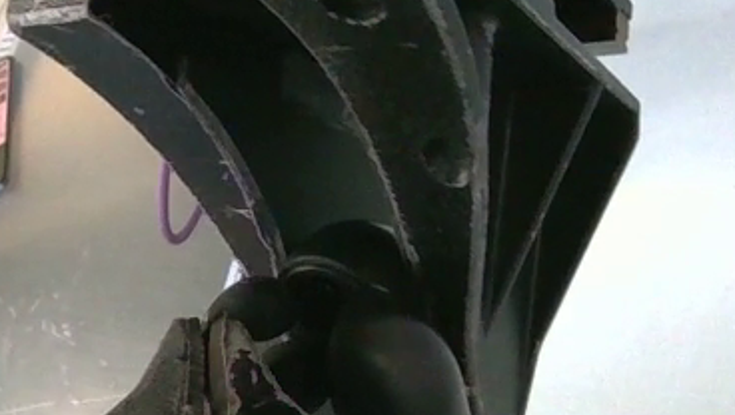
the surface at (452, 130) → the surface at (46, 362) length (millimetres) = 515
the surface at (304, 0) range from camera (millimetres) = 108
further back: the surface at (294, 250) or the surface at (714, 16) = surface at (714, 16)
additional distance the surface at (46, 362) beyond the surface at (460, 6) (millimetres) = 445
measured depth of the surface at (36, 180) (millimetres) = 677
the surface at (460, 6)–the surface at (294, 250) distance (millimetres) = 57
